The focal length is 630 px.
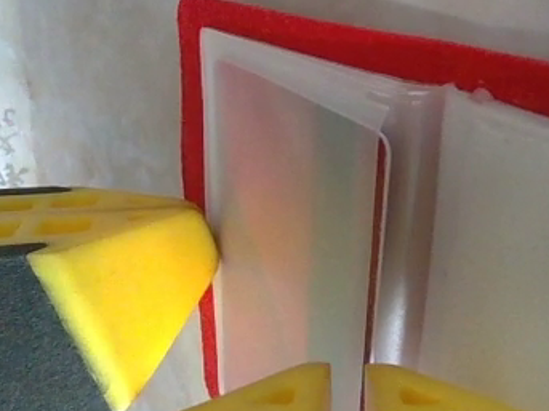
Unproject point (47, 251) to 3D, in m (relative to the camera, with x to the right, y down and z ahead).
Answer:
(-0.039, 0.008, 0.113)

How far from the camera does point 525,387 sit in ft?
0.264

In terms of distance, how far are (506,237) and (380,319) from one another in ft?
0.094

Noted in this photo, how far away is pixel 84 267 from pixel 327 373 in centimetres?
5.1

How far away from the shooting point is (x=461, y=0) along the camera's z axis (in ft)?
0.272

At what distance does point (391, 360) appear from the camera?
10.1cm

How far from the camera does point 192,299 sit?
137 mm

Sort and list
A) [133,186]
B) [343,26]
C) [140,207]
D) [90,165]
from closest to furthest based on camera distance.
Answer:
[343,26] < [140,207] < [133,186] < [90,165]

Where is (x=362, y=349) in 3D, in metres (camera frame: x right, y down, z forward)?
(0.015, 0.024, 0.105)

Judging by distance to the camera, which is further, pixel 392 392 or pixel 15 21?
pixel 15 21

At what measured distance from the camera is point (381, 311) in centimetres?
9.9

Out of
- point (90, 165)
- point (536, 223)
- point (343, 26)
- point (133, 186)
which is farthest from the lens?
point (90, 165)

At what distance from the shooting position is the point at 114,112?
0.634 ft

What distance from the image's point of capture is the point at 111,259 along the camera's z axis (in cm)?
12.1

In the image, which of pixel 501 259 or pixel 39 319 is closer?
pixel 501 259

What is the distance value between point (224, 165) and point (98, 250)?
30mm

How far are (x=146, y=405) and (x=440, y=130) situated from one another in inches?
7.00

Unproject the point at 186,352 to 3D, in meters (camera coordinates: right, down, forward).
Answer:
(-0.025, 0.042, 0.190)

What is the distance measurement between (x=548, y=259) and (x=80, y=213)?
0.313 ft

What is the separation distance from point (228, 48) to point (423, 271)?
0.189ft

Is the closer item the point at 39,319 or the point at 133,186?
the point at 39,319

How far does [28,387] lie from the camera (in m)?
0.117

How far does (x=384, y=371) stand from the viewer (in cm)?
8.6
